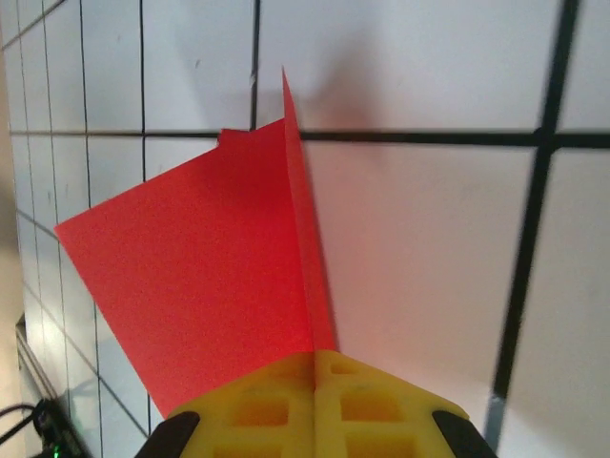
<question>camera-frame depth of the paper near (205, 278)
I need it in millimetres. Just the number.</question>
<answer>146</answer>
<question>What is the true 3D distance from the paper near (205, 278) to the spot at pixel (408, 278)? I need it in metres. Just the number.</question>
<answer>0.079</answer>
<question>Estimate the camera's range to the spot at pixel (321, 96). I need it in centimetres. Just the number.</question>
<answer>12.1</answer>
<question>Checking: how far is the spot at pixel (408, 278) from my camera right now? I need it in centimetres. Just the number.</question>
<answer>10.5</answer>
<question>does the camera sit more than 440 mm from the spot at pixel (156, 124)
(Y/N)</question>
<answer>N.</answer>
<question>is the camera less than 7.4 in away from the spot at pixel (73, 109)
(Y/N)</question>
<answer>N.</answer>
